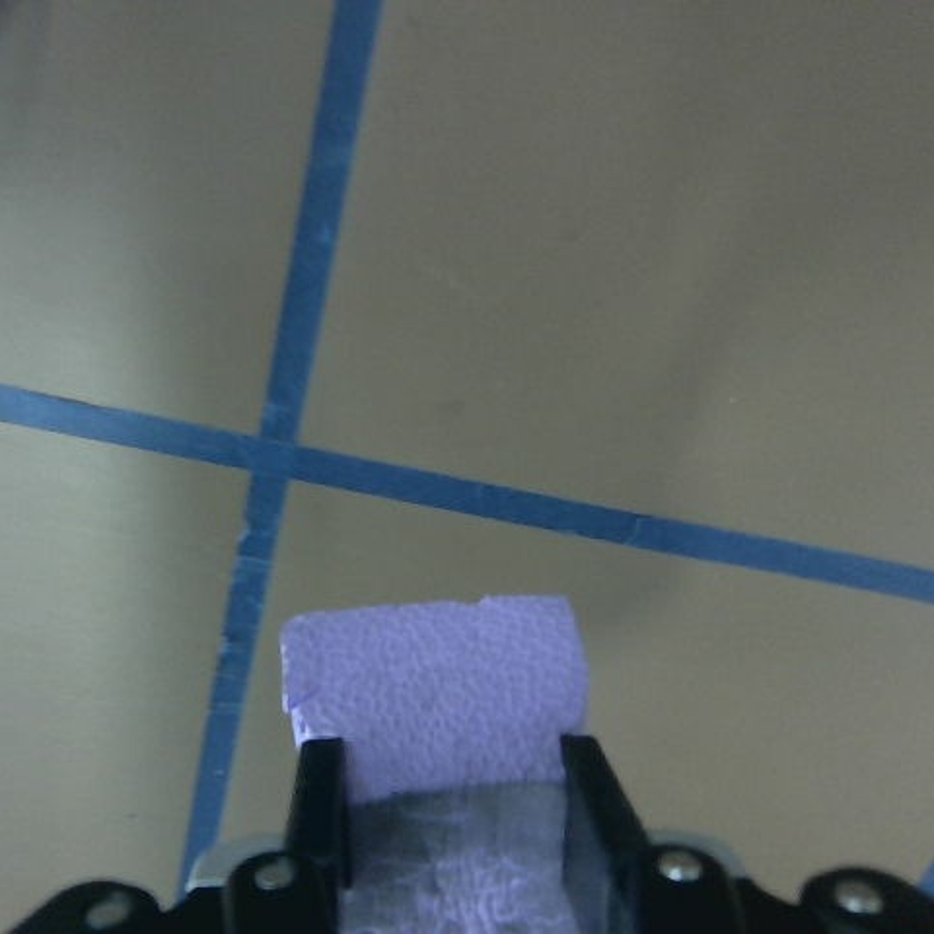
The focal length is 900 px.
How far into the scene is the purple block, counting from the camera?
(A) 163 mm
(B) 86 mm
A
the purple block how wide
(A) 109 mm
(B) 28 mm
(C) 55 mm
C
